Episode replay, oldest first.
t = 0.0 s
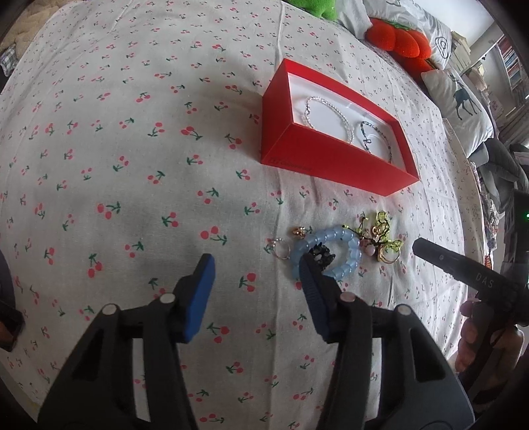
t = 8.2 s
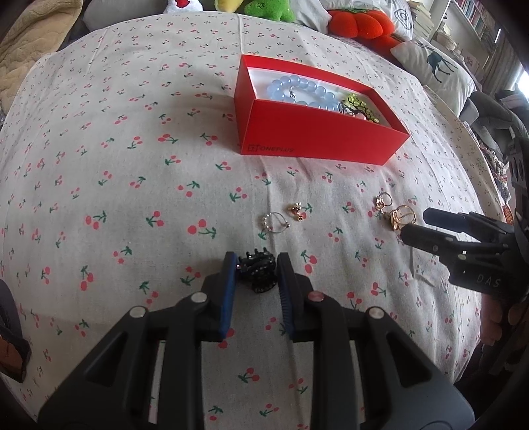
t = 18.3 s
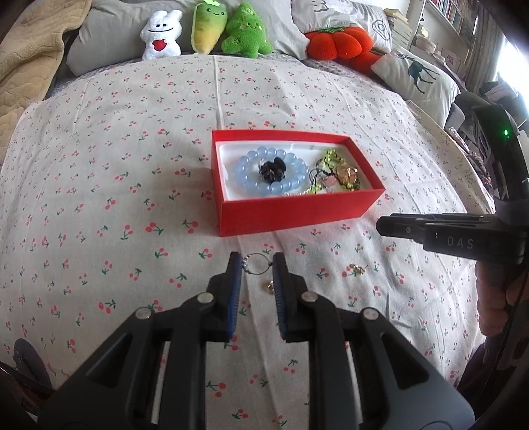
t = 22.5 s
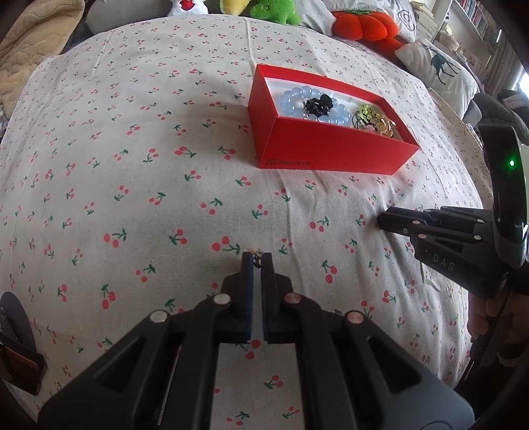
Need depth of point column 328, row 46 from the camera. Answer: Approximately 12.9 in.
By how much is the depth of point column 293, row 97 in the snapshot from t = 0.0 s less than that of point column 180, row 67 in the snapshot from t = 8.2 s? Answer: 1.9 in.
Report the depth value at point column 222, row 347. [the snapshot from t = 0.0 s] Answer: Approximately 4.4 in.
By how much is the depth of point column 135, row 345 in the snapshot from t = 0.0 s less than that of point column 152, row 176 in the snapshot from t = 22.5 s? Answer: 1.8 in.
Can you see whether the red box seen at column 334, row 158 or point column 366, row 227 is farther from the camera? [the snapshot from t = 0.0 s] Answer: Point column 366, row 227.
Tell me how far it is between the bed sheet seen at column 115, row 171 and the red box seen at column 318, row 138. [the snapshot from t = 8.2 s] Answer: Approximately 6.6 in.
